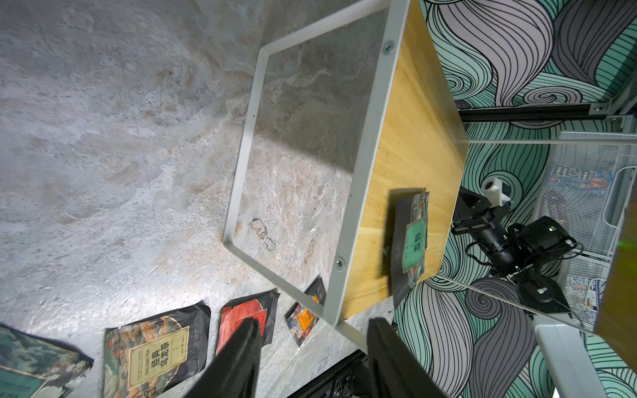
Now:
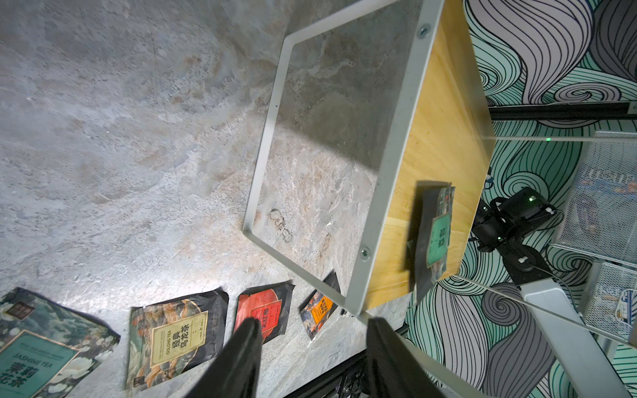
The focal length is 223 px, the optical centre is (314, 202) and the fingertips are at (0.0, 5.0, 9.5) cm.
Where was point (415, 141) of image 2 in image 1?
[385, 152]
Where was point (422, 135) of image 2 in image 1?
[392, 146]
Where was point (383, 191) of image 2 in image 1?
[355, 203]
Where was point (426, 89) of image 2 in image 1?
[393, 102]
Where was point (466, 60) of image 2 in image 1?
[432, 72]
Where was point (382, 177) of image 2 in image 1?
[353, 189]
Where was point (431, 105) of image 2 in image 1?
[399, 117]
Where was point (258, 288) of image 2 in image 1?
[241, 299]
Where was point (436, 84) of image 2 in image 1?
[403, 97]
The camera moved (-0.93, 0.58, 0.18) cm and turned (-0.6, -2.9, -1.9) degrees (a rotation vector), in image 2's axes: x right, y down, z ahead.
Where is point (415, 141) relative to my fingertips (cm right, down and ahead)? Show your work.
In image 1: (385, 152)
Lens distortion: small
Without the rotation = (385, 152) rotated by (0.6, 2.9, 1.9) degrees = (400, 151)
Parallax in x = 400 - 415 = -15 px
Pixels from centre = 400 - 314 = 86 px
Depth = (focal length * move right - pixels from centre * move ahead) / parallax = (223 * (-0.93) - 86 * 0.18) / (-15) = (-207.39 - 15.48) / (-15) = -222.87 / (-15) = 14.9 cm
Right of the camera ≈ 6.7 cm
Down from the camera ≈ -3.8 cm
From the fingertips = (right, down, depth) - fingertips = (6.7, -3.8, 14.9) - (0.0, 5.0, 9.5) = (6.7, -8.8, 5.4) cm
Would the fingertips close on that exact spot? no
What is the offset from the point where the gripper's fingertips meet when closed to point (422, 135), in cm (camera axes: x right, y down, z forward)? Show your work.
In image 1: (392, 146)
Lens distortion: small
Without the rotation = (392, 146) rotated by (0.6, 2.9, 1.9) degrees = (407, 145)
Parallax in x = 407 - 422 = -15 px
Pixels from centre = 407 - 314 = 93 px
Depth = (focal length * move right - pixels from centre * move ahead) / parallax = (223 * (-0.93) - 93 * 0.18) / (-15) = (-207.39 - 16.74) / (-15) = -224.13 / (-15) = 14.9 cm
Right of the camera ≈ 7.3 cm
Down from the camera ≈ -4.2 cm
From the fingertips = (right, down, depth) - fingertips = (7.3, -4.2, 14.9) - (0.0, 5.0, 9.5) = (7.3, -9.2, 5.4) cm
Would the fingertips close on that exact spot? no
